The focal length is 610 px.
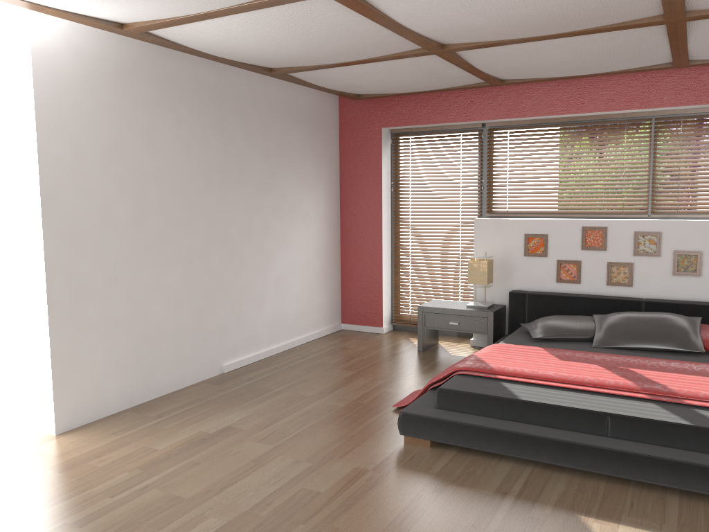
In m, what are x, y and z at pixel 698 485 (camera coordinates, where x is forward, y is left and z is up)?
(2.78, -1.56, -0.99)

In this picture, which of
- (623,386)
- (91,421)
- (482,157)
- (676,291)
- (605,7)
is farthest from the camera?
(482,157)

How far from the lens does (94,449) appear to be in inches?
136

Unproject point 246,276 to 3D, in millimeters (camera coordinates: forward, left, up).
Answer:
(5190, 910, -91)

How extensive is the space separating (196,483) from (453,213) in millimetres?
3911

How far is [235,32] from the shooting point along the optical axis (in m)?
3.51

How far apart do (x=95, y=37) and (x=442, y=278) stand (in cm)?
378

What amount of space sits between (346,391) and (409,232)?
7.63ft

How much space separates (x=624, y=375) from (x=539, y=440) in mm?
808

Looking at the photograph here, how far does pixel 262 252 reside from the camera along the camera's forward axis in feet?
17.6

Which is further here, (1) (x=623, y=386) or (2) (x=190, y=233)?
(2) (x=190, y=233)

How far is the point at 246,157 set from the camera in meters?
5.11

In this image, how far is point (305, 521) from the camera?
2.67 metres

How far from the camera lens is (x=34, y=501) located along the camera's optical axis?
2.88m

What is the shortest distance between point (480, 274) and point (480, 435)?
2.34 metres

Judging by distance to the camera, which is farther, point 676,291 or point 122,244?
point 676,291

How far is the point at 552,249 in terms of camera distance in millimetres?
5373

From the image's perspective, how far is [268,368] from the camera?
5091mm

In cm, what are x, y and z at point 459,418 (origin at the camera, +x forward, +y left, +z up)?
(337, -58, -84)

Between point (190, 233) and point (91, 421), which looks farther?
point (190, 233)

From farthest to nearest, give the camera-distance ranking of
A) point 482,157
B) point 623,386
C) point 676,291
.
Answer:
point 482,157
point 676,291
point 623,386

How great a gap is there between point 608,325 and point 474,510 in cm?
229

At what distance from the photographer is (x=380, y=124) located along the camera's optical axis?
617 centimetres
